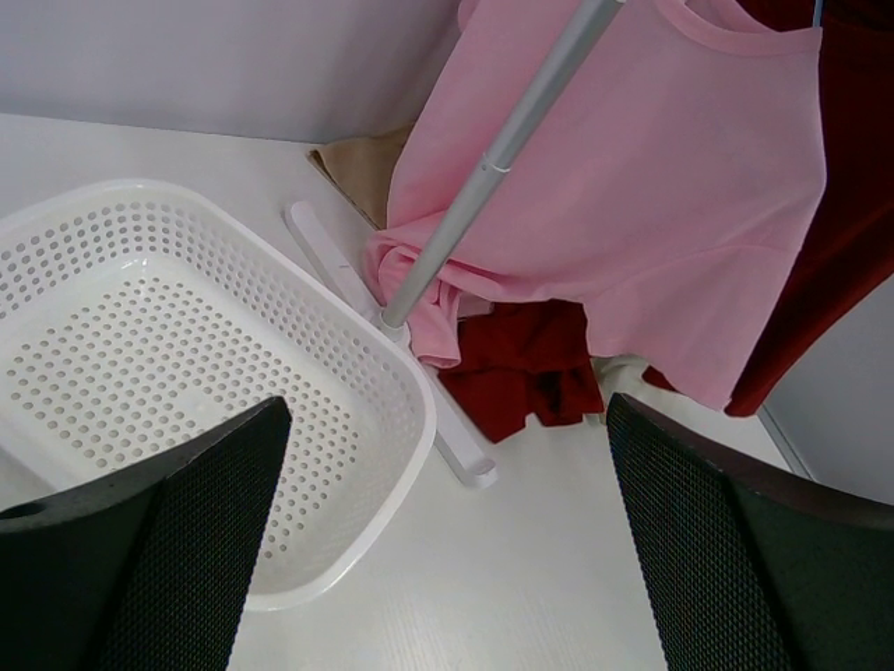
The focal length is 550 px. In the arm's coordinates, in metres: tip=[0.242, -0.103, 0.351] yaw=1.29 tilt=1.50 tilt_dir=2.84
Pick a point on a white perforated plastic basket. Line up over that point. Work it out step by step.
White perforated plastic basket: pixel (154, 318)
Spot straight below the gripper: (290, 587)
Gap right in the image ≈ -0.147 m
Gap up in the image ≈ 0.228 m
Image right, in the arm's axes = (cos(yaw), sin(yaw)) = (cos(1.29), sin(1.29)) = (0.277, 0.961)
Image up, in the arm's axes = (-sin(yaw), cos(yaw)) = (-0.961, 0.277)
Move = gap right · image right + gap up · image up = -0.147 · (0.277, 0.961) + 0.228 · (-0.961, 0.277) = (-0.260, -0.078) m
Target = tip + move = (0.242, -0.103) + (-0.260, -0.078) = (-0.018, -0.181) m
Length of the move = √((-0.260)² + (-0.078)²) = 0.271 m
Lined up already (within 0.02 m)? 0.271 ≥ 0.02, so no
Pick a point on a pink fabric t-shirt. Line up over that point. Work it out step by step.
Pink fabric t-shirt: pixel (657, 203)
Spot straight below the gripper: (290, 587)
Gap right in the image ≈ 0.203 m
Gap up in the image ≈ 0.254 m
Image right, in the arm's axes = (cos(yaw), sin(yaw)) = (cos(1.29), sin(1.29)) = (0.277, 0.961)
Image up, in the arm's axes = (-sin(yaw), cos(yaw)) = (-0.961, 0.277)
Move = gap right · image right + gap up · image up = 0.203 · (0.277, 0.961) + 0.254 · (-0.961, 0.277) = (-0.188, 0.265) m
Target = tip + move = (0.242, -0.103) + (-0.188, 0.265) = (0.054, 0.162) m
Length of the move = √((-0.188)² + 0.265²) = 0.325 m
Lined up already (within 0.02 m)? 0.325 ≥ 0.02, so no
